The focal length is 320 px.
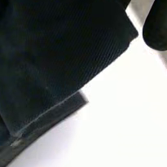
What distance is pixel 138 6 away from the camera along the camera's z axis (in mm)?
706

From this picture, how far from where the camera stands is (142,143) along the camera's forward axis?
1.822ft

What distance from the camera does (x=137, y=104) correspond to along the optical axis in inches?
22.87

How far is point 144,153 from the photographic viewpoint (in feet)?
1.80

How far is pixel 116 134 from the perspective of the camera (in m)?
0.53

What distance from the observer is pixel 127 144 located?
1.745 feet

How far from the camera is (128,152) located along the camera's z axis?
1.725ft

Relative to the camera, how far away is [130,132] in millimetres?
547

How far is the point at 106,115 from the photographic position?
0.53m
